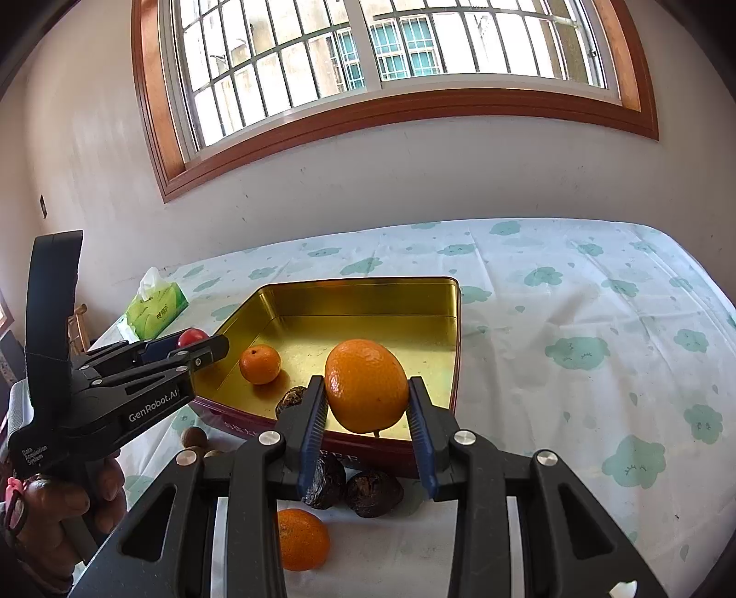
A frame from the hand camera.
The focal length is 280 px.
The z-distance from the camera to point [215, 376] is 268 millimetres.
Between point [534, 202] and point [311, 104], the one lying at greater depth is point [311, 104].
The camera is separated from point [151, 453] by 203 millimetres.
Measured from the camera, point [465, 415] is 196 millimetres away.
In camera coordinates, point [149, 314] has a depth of 391 millimetres.
